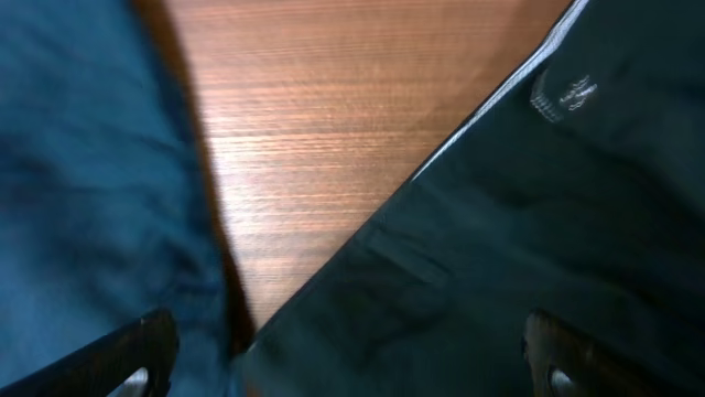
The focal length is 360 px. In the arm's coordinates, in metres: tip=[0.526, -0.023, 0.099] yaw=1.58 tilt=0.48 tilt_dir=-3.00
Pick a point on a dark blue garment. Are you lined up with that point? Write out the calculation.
Dark blue garment: at (111, 255)
Where the gripper would land: (363, 265)
Error right in the image ≈ -0.112 m
Error up in the image ≈ 0.008 m
Image right, in the arm's axes = (cos(yaw), sin(yaw)) = (cos(1.58), sin(1.58)) = (-0.009, 1.000)
Image up, in the arm's axes = (-sin(yaw), cos(yaw)) = (-1.000, -0.009)
Move = error right × image right + error up × image up = -0.112 × (-0.009, 1.000) + 0.008 × (-1.000, -0.009) = (-0.007, -0.112) m
Goal = tip + move = (0.526, -0.023) + (-0.007, -0.112) = (0.519, -0.135) m
Length of the move = √((-0.007)² + (-0.112)²) = 0.112 m
Lined up (within 0.02 m)? 0.112 ≥ 0.02, so no
